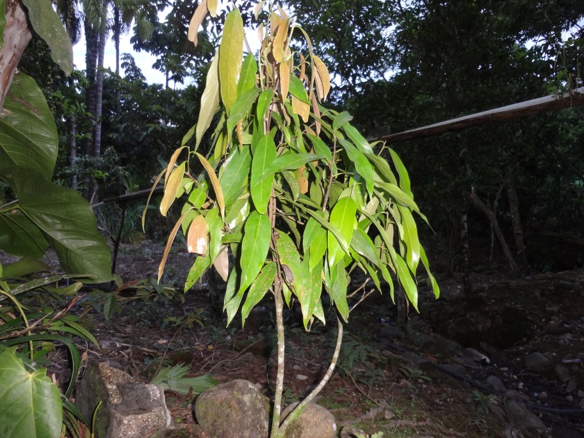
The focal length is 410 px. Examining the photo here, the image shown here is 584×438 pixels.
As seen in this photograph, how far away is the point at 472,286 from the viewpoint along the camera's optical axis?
16.3 feet

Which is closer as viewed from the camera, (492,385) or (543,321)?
(492,385)

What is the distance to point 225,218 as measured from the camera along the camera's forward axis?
797 mm

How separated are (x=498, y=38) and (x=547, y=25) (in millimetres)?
551

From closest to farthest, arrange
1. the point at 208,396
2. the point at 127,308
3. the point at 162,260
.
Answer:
the point at 162,260 → the point at 208,396 → the point at 127,308

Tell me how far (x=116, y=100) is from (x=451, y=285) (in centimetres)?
927

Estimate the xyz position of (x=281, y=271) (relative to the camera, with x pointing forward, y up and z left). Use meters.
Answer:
(0.90, -0.11, 0.02)

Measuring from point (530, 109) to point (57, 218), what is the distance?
1841 mm

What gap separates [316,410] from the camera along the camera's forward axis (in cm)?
122

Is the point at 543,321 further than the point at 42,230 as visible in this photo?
Yes

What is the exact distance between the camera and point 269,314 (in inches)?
149

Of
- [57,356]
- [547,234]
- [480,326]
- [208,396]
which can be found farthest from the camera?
[547,234]

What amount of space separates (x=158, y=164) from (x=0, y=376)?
6.79 metres

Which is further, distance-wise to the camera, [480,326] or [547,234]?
[547,234]

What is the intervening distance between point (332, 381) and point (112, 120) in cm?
917

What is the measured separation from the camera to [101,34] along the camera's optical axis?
1046 cm

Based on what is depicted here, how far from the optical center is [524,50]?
14.4ft

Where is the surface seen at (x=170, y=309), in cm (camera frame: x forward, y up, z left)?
(369, -80, 108)

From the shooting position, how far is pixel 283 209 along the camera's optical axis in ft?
3.40

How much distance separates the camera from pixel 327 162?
2.67 ft

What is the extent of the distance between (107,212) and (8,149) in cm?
753

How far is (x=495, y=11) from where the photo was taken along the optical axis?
3839 mm

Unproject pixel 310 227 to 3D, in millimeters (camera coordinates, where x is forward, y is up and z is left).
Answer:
(783, -15, -35)
